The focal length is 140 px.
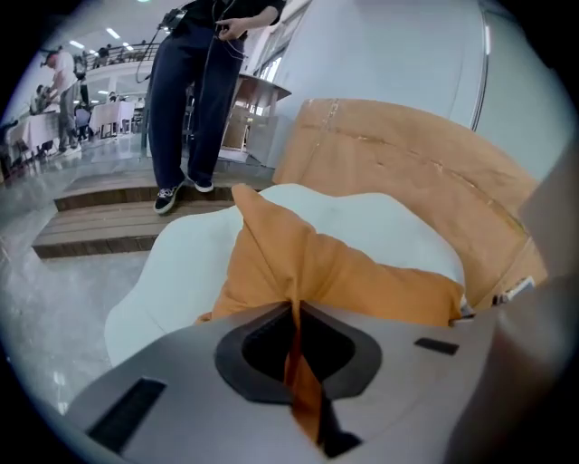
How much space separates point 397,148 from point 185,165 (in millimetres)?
1416

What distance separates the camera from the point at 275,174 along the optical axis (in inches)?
48.32

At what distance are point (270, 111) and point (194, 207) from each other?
5.743 ft

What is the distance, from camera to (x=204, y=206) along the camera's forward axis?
0.784 metres

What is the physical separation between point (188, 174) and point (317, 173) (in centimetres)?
91.1

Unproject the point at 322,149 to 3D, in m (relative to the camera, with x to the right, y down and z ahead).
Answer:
(0.217, -0.568, 0.829)

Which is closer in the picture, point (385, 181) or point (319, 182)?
point (385, 181)

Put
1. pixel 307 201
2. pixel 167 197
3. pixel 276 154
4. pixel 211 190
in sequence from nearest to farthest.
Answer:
pixel 307 201 < pixel 167 197 < pixel 211 190 < pixel 276 154

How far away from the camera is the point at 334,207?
32.2 cm

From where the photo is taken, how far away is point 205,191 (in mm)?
780

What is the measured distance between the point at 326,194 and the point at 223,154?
1.096m

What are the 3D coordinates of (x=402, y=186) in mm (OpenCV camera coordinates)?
(514, -219, 507)

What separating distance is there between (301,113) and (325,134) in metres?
0.380

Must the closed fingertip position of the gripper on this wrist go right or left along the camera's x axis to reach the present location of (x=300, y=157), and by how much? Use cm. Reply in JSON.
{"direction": "right", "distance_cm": 7.2}

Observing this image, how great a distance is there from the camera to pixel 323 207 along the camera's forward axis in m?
0.319

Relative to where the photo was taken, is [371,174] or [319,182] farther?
[319,182]

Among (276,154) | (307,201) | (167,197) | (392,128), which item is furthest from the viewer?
(276,154)

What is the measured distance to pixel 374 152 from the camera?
0.580 meters

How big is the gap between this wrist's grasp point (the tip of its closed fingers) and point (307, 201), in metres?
0.244

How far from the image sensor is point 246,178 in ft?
3.606

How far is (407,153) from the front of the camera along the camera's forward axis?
45.8 centimetres

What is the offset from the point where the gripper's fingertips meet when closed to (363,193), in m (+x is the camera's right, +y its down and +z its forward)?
(0.380, -0.268, 0.553)

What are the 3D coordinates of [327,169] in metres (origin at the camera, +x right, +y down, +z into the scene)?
(0.237, -0.415, 0.824)

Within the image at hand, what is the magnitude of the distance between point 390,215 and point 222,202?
944mm

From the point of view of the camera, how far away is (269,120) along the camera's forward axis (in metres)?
1.027

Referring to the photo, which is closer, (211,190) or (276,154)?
(211,190)
